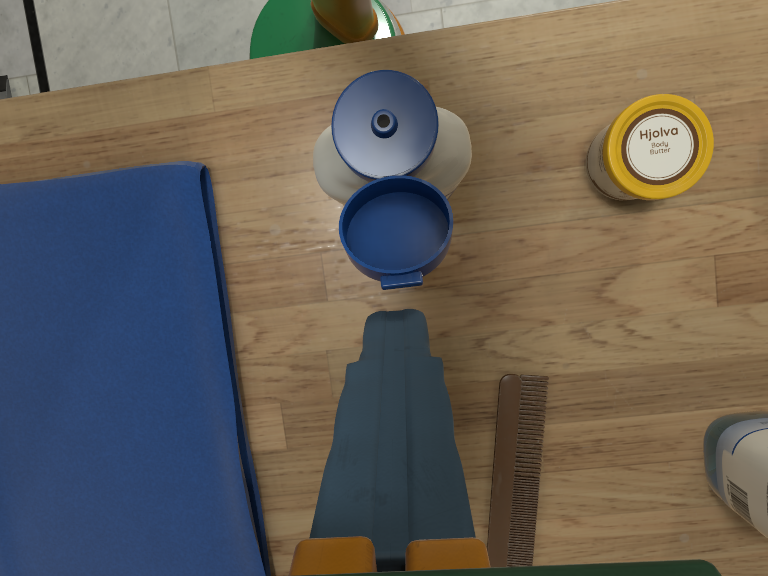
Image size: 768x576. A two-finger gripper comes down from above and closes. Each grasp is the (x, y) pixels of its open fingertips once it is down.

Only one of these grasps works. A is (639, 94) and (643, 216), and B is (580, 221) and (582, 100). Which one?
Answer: A

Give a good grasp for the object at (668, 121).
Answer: [[616, 98], [656, 212]]

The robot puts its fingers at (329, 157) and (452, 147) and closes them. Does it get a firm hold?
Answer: Yes

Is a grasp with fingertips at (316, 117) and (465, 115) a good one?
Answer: Yes

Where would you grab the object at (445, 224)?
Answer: [[320, 192], [468, 176]]

